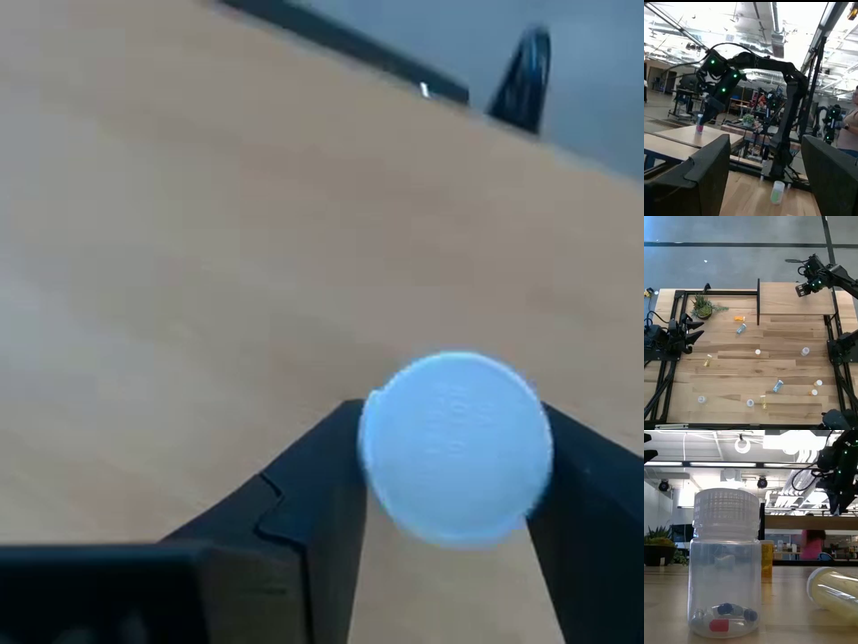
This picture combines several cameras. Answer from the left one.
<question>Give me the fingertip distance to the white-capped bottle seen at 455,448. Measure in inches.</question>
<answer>roughly 1.1 inches</answer>
